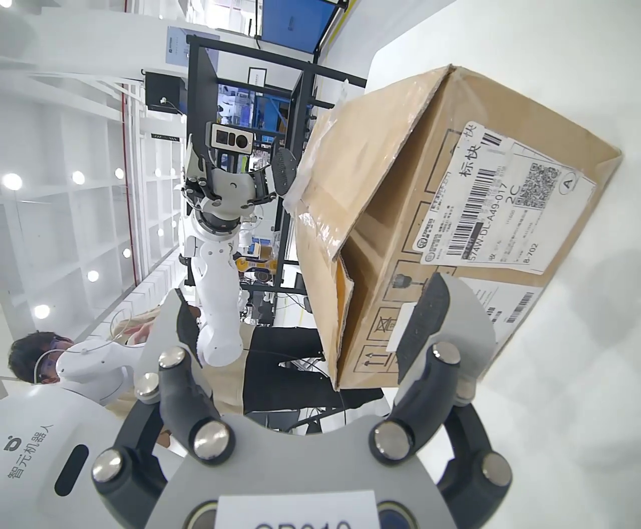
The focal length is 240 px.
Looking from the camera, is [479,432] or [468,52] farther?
[468,52]

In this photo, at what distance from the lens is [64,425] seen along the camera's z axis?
0.318 meters

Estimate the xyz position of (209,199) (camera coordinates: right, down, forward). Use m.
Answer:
(-0.126, -0.072, 0.296)

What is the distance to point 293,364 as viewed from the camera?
3.386 ft

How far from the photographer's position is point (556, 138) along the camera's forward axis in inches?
5.37

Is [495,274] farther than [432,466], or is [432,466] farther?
[432,466]

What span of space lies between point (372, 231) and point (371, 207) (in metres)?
0.019

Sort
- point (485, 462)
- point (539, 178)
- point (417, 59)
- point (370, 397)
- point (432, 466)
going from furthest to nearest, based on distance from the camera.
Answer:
1. point (370, 397)
2. point (417, 59)
3. point (432, 466)
4. point (539, 178)
5. point (485, 462)

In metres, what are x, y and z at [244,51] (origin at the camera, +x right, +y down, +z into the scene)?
(-0.207, -0.639, 0.718)

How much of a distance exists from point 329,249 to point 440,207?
0.078 metres

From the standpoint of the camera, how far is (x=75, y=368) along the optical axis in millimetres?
438

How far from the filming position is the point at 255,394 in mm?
915

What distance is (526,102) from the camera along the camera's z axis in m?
0.125

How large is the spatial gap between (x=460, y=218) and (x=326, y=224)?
3.88 inches

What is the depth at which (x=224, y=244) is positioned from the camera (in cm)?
41.6

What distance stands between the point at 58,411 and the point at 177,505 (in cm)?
48.6

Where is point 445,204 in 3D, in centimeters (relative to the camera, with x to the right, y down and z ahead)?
(8.2, -3.4, 14.7)

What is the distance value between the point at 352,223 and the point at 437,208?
2.09 inches

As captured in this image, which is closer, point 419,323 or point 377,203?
point 419,323

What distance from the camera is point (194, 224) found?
0.388m

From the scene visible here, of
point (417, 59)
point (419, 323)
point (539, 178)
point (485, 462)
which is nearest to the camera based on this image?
point (485, 462)

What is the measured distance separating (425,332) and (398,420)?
0.102 ft

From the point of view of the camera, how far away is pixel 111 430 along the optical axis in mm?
360
